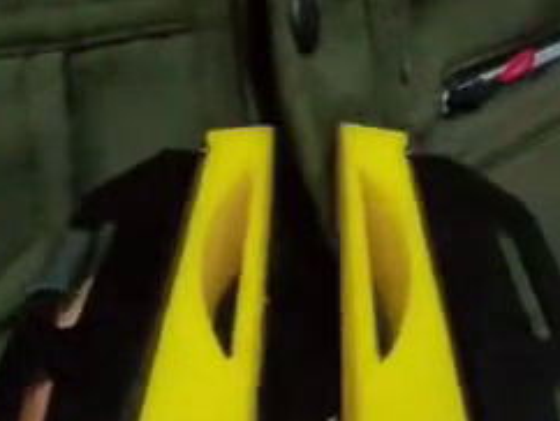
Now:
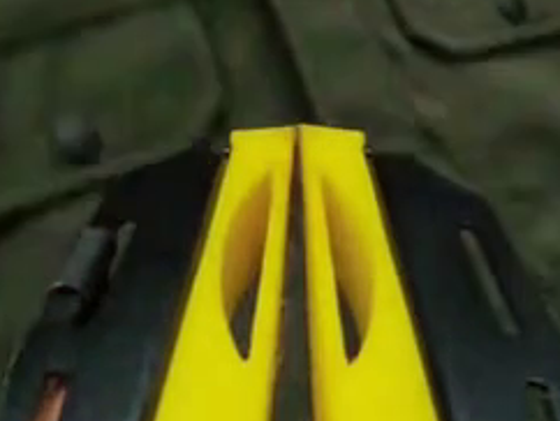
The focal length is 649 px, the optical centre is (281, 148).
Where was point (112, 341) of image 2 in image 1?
on the gripper
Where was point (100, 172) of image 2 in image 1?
out of view
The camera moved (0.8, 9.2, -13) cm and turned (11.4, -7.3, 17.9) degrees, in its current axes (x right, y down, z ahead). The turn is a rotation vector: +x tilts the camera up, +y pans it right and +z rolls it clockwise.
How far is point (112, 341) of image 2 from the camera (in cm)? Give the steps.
Same point in image 1: it moves with the camera, so can't triangulate
Depth by eye ≈ 8.0 cm
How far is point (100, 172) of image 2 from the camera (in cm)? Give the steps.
Same point in image 1: out of view, so can't triangulate
Depth by eye ≈ 26.4 cm
